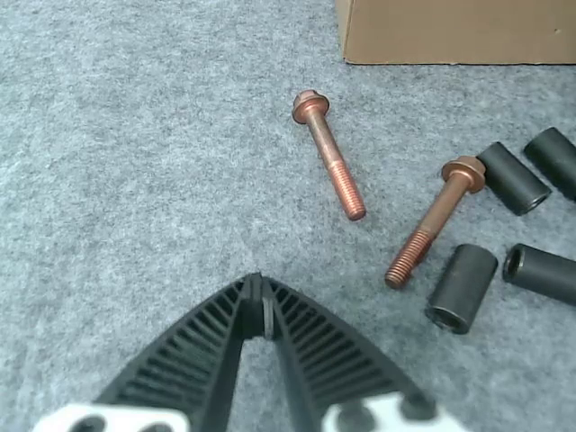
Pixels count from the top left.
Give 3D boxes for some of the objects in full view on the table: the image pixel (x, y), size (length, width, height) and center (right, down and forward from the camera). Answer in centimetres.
- black cylinder: [457, 298]; [3.5, 1.8, 1.6]; [7.1, 3.1, 17.0] cm
- black cylinder: [519, 189]; [3.5, 1.5, 1.7]; [10.5, -1.5, 19.7] cm
- copper bolt: [461, 175]; [7.3, 1.9, 1.7]; [6.4, 0.2, 18.6] cm
- copper bolt: [310, 107]; [7.3, 1.8, 1.8]; [2.3, -3.1, 20.4] cm

